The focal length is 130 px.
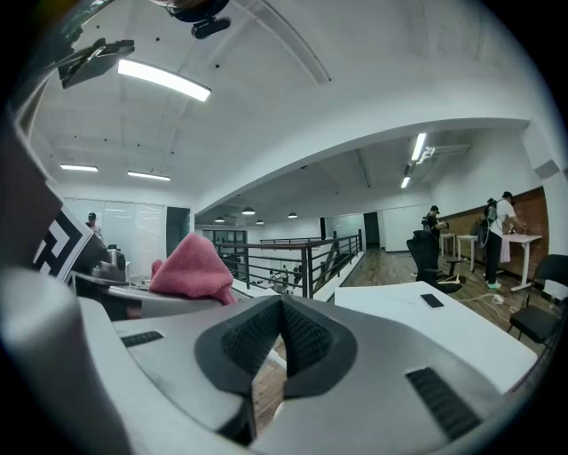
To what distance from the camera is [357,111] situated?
3.929ft

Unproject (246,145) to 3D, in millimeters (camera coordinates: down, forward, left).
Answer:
(-1712, 2544, 774)

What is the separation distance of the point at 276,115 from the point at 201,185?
12.111 feet

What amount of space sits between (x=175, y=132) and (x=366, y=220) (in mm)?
7397

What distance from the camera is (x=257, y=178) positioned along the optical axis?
2.257 metres

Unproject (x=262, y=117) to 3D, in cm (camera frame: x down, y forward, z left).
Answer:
(-212.5, 219.6, 40.2)

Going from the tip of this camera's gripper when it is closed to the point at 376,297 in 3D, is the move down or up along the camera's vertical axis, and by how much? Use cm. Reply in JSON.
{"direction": "down", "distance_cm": 32.3}

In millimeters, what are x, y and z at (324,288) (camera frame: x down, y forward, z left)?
(1124, 2217, -748)

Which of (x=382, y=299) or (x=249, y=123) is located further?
(x=249, y=123)

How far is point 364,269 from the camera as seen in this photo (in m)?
3.303

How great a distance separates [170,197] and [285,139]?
4.384 m

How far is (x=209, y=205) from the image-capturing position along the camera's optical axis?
3682 mm

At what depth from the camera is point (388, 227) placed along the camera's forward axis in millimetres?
4598

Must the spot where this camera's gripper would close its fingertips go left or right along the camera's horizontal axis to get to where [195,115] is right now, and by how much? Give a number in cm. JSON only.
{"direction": "left", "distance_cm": 182.9}

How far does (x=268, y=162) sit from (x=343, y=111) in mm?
1345

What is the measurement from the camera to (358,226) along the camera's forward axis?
5.537 meters

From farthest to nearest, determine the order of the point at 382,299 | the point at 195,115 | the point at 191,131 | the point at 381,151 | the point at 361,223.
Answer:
the point at 361,223, the point at 381,151, the point at 191,131, the point at 195,115, the point at 382,299

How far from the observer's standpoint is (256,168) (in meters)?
2.317

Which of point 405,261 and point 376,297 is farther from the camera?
point 405,261

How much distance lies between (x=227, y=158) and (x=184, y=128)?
132.5cm

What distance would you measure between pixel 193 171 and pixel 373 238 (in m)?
7.751

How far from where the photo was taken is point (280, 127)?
1959mm

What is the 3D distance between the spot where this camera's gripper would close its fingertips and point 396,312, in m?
0.644

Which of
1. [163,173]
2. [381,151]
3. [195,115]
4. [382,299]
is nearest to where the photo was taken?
[382,299]

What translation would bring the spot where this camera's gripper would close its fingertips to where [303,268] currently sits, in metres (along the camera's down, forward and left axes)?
(0.506, 1.575, -0.272)

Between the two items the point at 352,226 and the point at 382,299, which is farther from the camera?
the point at 352,226

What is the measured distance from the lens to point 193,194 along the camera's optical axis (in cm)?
439.1
